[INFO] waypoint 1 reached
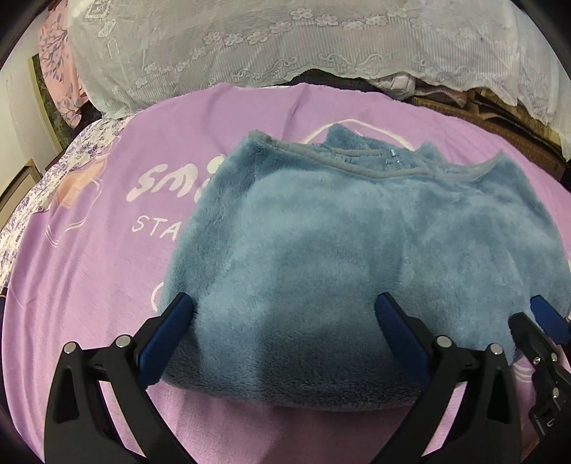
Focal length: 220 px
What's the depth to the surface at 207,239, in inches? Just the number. 5.3
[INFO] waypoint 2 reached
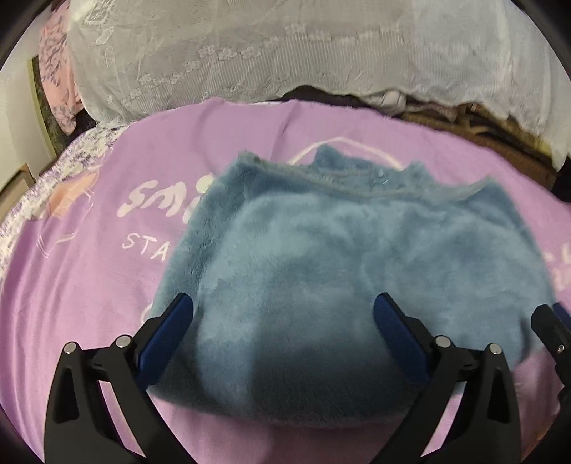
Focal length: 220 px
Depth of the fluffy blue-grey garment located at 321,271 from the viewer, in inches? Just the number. 5.0
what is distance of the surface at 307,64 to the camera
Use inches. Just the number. 15.8
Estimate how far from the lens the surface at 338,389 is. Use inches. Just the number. 3.2
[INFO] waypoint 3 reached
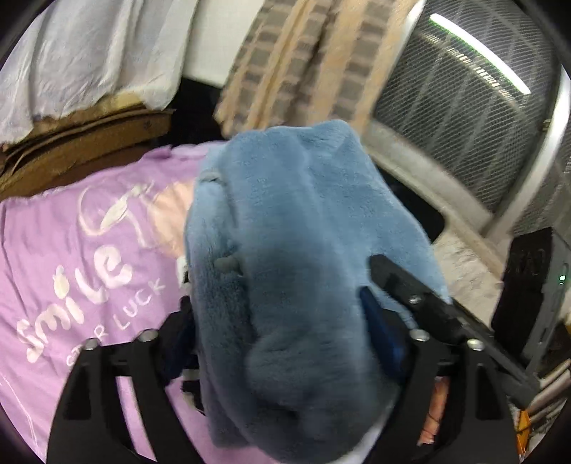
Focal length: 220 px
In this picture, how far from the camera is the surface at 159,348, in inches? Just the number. 2.6
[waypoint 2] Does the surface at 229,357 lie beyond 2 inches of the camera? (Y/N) Y
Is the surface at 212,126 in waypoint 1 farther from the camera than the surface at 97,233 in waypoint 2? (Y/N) Y
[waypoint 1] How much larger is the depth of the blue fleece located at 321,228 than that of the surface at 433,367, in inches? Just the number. 3.2
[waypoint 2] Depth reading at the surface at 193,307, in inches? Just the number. 4.2
